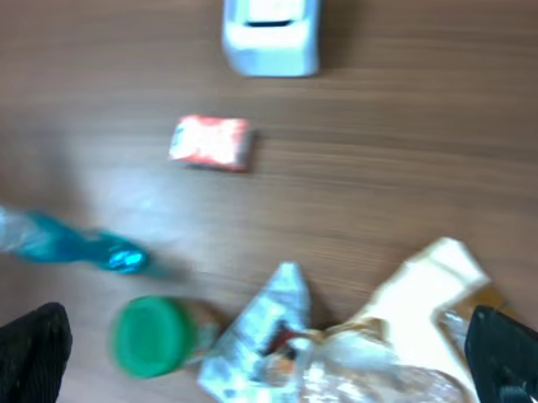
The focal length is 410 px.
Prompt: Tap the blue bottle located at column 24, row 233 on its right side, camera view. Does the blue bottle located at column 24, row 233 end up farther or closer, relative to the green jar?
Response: Farther.

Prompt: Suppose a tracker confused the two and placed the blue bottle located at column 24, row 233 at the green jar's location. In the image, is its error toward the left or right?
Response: Right.

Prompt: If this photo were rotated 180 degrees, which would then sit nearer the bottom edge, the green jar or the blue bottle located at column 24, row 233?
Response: The blue bottle.

